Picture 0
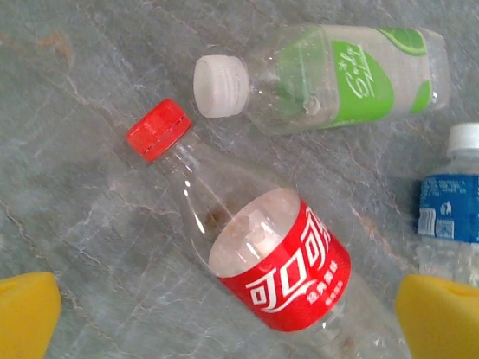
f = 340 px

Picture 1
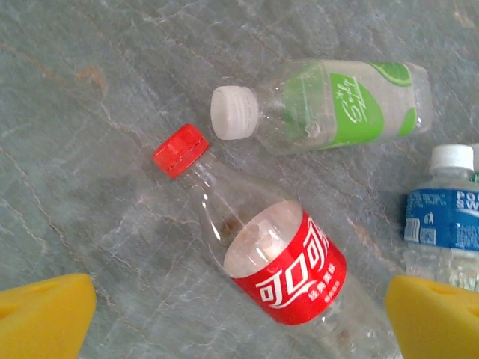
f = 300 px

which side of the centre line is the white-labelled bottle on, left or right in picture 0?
Right
